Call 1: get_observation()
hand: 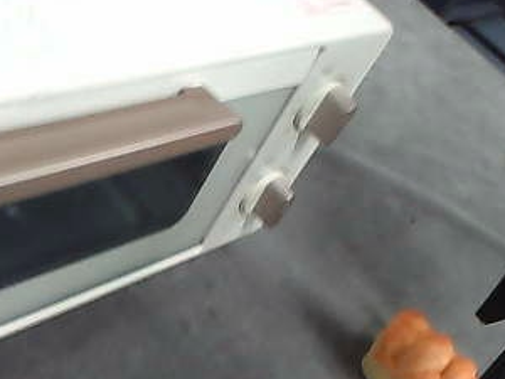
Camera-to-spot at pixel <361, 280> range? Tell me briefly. 588 millimetres or so.
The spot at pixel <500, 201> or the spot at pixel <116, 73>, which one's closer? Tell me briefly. The spot at pixel <116, 73> sits closer.
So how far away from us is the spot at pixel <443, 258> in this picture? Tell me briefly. 655 millimetres from the camera.
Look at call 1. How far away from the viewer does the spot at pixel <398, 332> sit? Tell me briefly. The depth is 502 millimetres.
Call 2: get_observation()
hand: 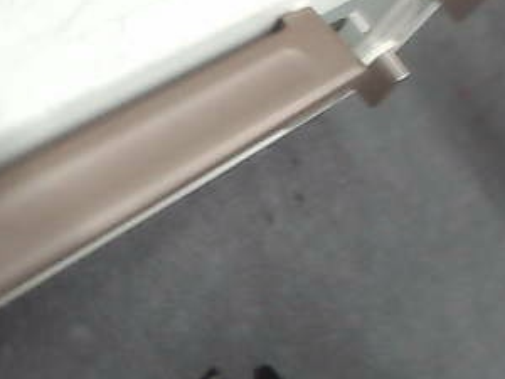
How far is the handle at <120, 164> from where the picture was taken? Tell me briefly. Close to 185 millimetres.
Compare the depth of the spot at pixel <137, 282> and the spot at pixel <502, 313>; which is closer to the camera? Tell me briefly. The spot at pixel <137, 282> is in front.
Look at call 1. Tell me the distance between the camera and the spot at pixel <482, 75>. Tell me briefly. Depth: 949 millimetres.
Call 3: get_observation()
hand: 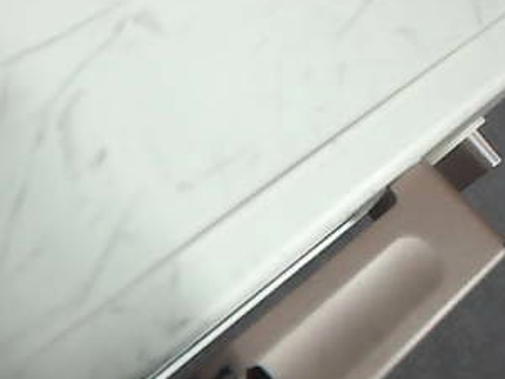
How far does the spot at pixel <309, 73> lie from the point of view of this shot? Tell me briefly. Somewhere near 145 millimetres.
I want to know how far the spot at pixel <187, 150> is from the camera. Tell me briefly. 130 millimetres.
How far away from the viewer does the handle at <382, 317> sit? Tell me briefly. Roughly 141 millimetres.
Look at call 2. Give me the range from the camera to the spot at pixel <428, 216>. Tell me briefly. It's roughly 461 millimetres from the lens.
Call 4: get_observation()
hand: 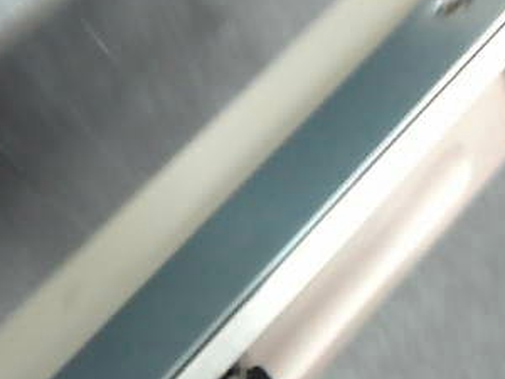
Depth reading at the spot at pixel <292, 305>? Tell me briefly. 119 millimetres or so.
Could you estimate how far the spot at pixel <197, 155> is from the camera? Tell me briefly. About 152 millimetres from the camera.
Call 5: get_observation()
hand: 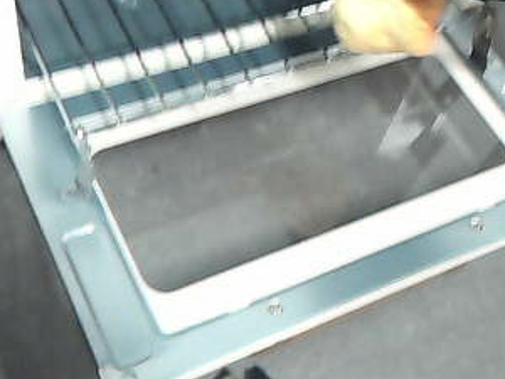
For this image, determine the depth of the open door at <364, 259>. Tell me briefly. Around 373 millimetres.
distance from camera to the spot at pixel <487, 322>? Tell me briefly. Roughly 415 millimetres.
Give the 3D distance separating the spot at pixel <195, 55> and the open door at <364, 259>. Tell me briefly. roughly 145 millimetres
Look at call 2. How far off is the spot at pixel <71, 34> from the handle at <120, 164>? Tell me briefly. 33 millimetres
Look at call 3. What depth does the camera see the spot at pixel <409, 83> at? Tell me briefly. I'd say 151 millimetres.
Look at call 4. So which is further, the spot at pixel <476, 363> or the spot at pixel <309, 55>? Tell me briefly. I think the spot at pixel <476, 363>.
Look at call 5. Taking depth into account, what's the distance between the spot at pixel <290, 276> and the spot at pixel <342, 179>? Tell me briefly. About 105 millimetres.
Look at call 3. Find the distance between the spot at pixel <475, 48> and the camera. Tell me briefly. 161 millimetres or so.
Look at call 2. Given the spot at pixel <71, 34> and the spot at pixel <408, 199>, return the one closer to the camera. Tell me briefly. The spot at pixel <71, 34>, it seems.
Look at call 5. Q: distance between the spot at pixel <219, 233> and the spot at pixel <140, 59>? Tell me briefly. 101 millimetres or so.
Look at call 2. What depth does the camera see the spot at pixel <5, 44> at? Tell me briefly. Close to 174 millimetres.
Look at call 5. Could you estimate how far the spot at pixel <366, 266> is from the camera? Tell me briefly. Approximately 370 millimetres.
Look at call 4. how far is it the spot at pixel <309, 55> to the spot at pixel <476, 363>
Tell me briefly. Somewhere around 179 millimetres.
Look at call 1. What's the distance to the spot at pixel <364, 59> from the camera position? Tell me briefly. Around 426 millimetres.
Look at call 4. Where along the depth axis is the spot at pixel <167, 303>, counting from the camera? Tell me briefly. It's 120 millimetres away.
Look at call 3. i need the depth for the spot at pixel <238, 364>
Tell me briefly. About 130 millimetres.
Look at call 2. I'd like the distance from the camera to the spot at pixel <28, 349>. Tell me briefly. About 345 millimetres.
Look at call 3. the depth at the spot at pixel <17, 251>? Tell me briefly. Roughly 114 millimetres from the viewpoint.
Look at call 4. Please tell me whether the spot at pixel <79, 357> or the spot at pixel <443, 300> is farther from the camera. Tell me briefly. The farther one is the spot at pixel <443, 300>.
